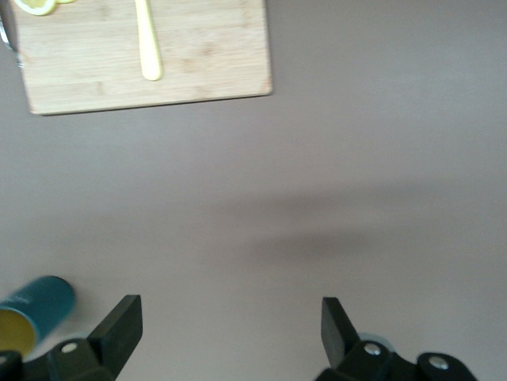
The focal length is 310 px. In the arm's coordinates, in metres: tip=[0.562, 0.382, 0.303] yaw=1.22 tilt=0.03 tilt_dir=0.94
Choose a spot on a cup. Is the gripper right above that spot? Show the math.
Cup: pixel (32, 311)
Where the gripper would land: (240, 205)
Gap right in the image ≈ -0.267 m
Gap up in the image ≈ -0.119 m
Image right, in the arm's axes = (cos(yaw), sin(yaw)) = (cos(1.22), sin(1.22)) = (0.344, 0.939)
Image up, in the arm's axes = (-sin(yaw), cos(yaw)) = (-0.939, 0.344)
Move = gap right × image right + gap up × image up = -0.267 × (0.344, 0.939) + (-0.119) × (-0.939, 0.344) = (0.020, -0.292) m
Goal = tip + move = (0.562, 0.382) + (0.020, -0.292) = (0.582, 0.090) m
Distance to move = √(0.020² + (-0.292)²) = 0.293 m
Lined up (within 0.02 m)? 0.293 ≥ 0.02, so no
